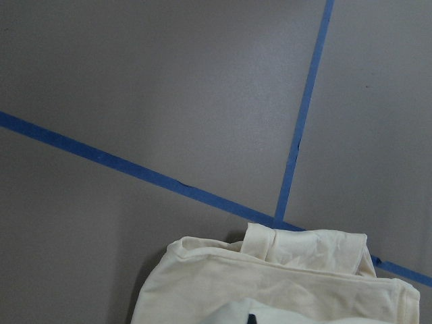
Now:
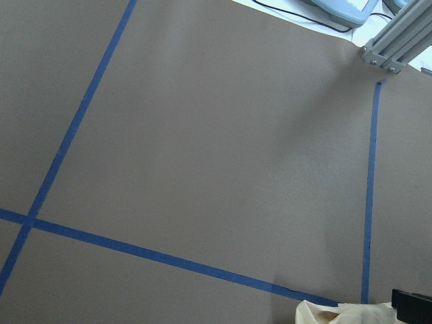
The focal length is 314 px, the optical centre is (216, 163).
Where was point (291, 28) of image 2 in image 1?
out of view
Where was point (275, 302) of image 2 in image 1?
[157, 198]
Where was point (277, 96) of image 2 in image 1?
out of view
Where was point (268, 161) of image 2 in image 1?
[179, 11]
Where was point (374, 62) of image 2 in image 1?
out of view
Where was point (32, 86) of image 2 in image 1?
out of view
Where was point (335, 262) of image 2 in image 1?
[250, 159]
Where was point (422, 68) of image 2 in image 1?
out of view
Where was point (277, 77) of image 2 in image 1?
out of view
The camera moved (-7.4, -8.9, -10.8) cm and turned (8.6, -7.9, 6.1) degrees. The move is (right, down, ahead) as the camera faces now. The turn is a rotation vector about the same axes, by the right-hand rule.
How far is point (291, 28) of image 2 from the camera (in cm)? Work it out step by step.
Match in image 1: out of view, so can't triangulate
Depth by eye ~ 49.8 cm
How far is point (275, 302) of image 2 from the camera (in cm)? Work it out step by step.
Match in image 1: (157, 198)
Lens distortion: small
With the camera's turn undone = (157, 198) rotated by (-8.6, 7.9, -6.1) degrees = (207, 250)
Parallax in x = 207 - 275 = -68 px
Pixels from centre = 207 - 216 = -9 px
Depth = (focal length * move right - pixels from centre * move ahead) / parallax = (314 * (-7.4) - (-9) * (-10.8)) / (-68) = (-2323.6 - 97.2) / (-68) = -2420.8 / (-68) = 35.6 cm
